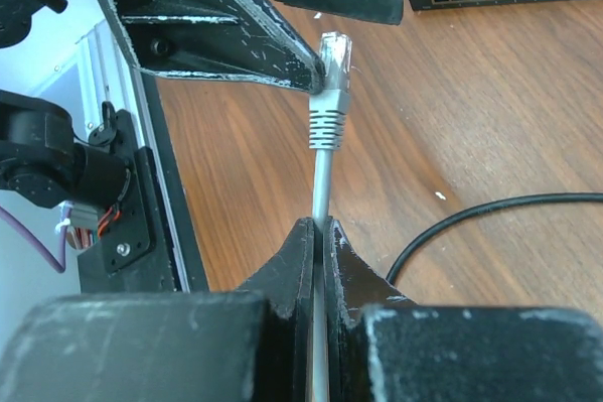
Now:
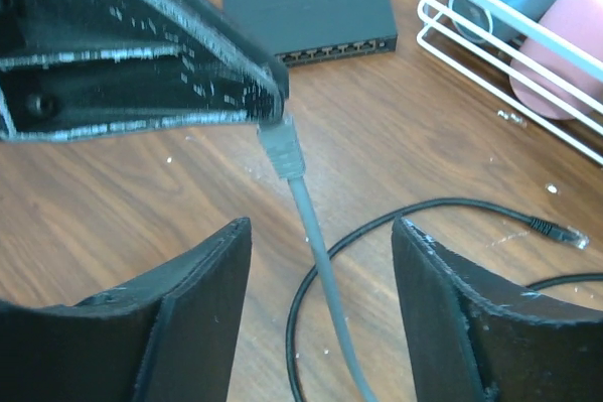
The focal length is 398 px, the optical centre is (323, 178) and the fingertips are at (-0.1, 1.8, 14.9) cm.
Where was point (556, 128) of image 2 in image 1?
out of view
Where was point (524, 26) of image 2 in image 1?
out of view
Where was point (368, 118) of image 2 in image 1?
[554, 77]
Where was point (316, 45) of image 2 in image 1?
out of view
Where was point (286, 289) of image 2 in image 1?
[400, 236]
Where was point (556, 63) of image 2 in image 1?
out of view
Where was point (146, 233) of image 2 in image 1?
[295, 146]
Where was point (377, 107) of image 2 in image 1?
[569, 65]
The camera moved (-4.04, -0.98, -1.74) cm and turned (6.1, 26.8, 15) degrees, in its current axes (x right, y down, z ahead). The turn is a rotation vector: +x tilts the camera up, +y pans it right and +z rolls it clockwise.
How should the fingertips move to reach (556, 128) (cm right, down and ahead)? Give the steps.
Match in image 1: out of view, so can't triangulate
Depth by eye ≈ 32.5 cm
Right of the camera ≈ 19.3 cm
Down from the camera ≈ -4.1 cm
Offset = (right, down, depth) − fingertips = (19.3, -4.1, 32.5) − (-0.1, 1.8, 14.9) = (19.4, -5.9, 17.6) cm
If I closed now, would that point be between the fingertips? no
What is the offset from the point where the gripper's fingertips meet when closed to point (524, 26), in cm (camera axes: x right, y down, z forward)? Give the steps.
Match in image 1: out of view, so can't triangulate
Depth by eye ≈ 24.6 cm
Right of the camera ≈ 12.7 cm
Down from the camera ≈ -9.5 cm
Offset = (right, down, depth) − fingertips = (12.7, -9.5, 24.6) − (-0.1, 1.8, 14.9) = (12.8, -11.3, 9.7) cm
If I closed now, would that point be between the fingertips? no
